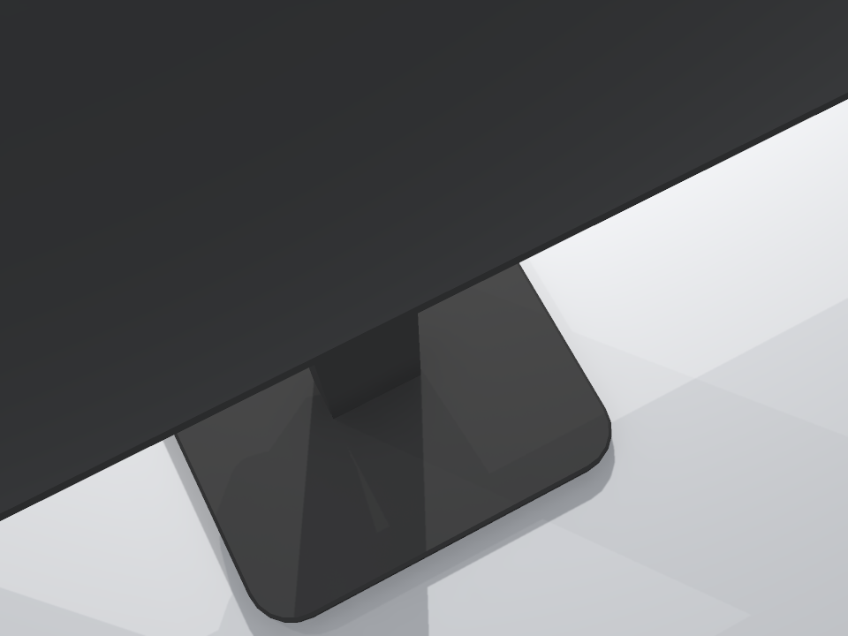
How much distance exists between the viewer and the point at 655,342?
0.666m

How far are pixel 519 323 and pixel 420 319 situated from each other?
0.188 ft

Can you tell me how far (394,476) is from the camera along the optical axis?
63.2 cm

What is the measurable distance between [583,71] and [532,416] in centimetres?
29.4

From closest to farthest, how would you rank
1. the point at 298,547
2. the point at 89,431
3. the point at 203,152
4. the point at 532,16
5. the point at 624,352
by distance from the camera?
the point at 203,152 → the point at 532,16 → the point at 89,431 → the point at 298,547 → the point at 624,352

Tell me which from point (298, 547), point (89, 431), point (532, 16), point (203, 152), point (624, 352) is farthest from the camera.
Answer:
point (624, 352)

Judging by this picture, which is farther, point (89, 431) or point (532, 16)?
point (89, 431)

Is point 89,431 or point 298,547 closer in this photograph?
point 89,431

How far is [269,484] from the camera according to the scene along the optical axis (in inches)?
24.86

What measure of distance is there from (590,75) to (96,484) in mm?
390

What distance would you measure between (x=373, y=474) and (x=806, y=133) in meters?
0.338

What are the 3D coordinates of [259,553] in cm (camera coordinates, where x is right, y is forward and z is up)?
(-8.8, 61.9, -12.6)

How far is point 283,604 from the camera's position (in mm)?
610

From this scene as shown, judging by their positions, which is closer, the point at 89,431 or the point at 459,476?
the point at 89,431

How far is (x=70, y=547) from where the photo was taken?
0.631m

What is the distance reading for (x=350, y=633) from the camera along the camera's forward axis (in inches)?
24.20

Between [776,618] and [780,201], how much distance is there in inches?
9.63

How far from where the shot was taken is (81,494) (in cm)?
64.1

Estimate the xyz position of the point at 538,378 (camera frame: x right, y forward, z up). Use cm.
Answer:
(6.4, 64.9, -3.4)

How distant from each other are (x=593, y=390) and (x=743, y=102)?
214 millimetres

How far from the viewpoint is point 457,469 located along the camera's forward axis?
24.92 inches

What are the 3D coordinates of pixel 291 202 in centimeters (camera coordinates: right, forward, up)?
(-4.1, 36.1, 3.6)

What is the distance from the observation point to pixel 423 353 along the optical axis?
0.655m
